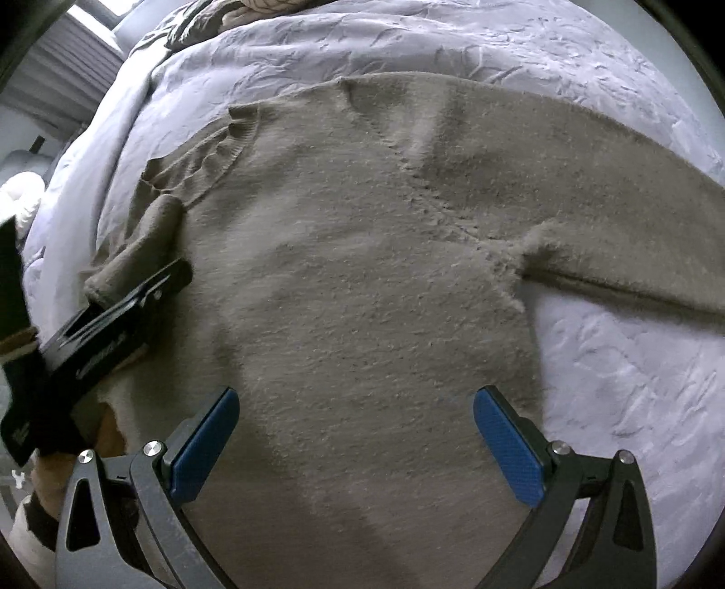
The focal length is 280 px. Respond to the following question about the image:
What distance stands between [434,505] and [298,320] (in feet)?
0.40

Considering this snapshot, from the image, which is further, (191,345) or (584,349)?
(191,345)

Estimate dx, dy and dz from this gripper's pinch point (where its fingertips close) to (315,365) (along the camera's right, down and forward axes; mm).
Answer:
(-22, -7, 10)

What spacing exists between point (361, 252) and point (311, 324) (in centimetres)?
4.7

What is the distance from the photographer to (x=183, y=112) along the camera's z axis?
232mm

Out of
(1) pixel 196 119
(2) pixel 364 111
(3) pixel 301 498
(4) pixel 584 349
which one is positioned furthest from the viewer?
(1) pixel 196 119

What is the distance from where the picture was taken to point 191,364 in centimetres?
16.6

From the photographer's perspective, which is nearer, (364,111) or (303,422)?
(303,422)

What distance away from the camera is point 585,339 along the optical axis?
4.02 inches

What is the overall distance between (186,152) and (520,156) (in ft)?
0.93

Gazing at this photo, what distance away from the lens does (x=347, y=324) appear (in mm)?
139

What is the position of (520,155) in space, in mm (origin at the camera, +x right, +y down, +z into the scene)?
(98, -91, 124)

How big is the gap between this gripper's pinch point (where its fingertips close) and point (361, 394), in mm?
6

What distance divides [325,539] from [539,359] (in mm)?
148

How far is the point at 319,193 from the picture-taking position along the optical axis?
0.16 m

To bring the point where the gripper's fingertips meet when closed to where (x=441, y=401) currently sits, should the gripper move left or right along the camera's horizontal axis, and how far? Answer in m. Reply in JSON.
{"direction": "right", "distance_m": 0.038}

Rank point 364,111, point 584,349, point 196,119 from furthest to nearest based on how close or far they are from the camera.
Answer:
point 196,119 → point 364,111 → point 584,349

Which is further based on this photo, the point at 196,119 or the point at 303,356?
the point at 196,119

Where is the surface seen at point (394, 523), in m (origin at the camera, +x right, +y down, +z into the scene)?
(0.020, 0.110, 0.108)

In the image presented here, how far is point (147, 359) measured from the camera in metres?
0.18

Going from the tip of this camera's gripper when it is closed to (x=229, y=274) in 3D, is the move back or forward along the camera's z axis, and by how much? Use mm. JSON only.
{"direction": "forward", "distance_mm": 40}

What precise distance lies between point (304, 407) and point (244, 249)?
107mm

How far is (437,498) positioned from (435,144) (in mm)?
193

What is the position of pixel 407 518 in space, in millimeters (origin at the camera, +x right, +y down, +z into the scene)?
(26, 106, 107)

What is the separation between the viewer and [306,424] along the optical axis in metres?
0.13

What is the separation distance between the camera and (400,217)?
0.14 meters

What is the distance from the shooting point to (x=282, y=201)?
0.546 ft
